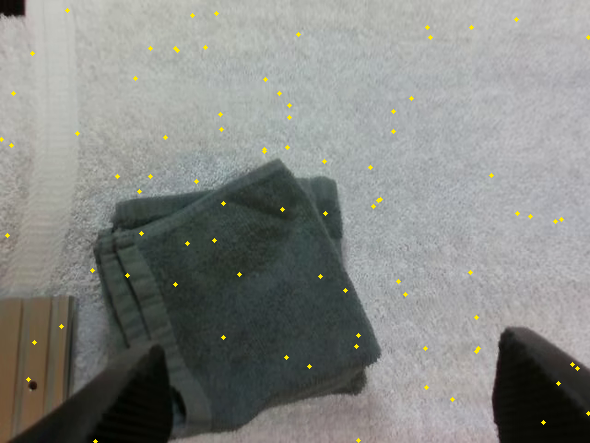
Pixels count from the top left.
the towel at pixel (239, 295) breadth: 0.144m
